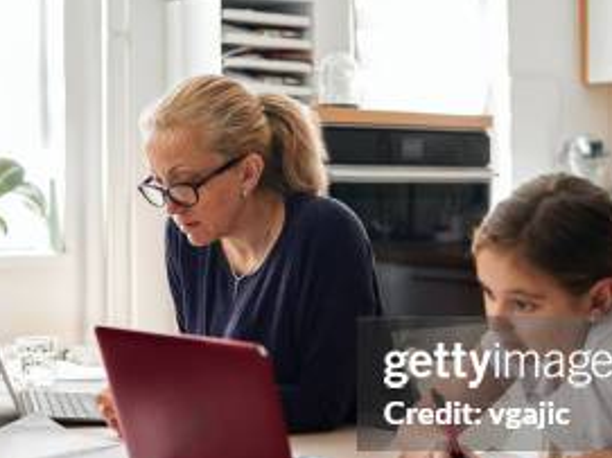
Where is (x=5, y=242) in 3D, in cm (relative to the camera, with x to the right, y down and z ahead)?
(-82, 4, 333)

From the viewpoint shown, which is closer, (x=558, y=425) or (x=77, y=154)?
(x=558, y=425)

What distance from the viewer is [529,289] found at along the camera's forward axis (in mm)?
1606

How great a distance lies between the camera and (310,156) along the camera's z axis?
7.40ft

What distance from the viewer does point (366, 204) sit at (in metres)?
3.45

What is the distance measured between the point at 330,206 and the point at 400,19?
2140 mm

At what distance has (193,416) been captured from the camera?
54.2 inches

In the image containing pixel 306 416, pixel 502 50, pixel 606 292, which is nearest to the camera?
pixel 606 292

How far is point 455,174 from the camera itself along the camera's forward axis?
3662 millimetres

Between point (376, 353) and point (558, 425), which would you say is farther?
point (376, 353)

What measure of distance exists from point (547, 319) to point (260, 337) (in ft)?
2.11

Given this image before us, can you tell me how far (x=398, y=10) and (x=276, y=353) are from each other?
2314 millimetres

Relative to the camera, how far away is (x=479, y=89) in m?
4.40

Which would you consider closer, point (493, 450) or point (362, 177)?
point (493, 450)

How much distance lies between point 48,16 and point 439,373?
1948 millimetres

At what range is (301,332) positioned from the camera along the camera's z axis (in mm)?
2060

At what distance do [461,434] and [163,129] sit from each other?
78cm

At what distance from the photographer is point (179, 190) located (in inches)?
84.6

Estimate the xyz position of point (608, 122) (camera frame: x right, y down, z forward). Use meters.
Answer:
(1.11, -0.39, 4.62)

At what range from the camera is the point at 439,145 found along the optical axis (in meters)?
3.63

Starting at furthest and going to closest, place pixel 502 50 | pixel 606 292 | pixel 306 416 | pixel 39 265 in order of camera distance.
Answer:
pixel 502 50 → pixel 39 265 → pixel 306 416 → pixel 606 292

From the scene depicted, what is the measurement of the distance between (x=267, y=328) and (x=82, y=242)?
1374 millimetres

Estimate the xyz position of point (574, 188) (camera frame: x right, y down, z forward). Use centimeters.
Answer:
(35, -5, 164)
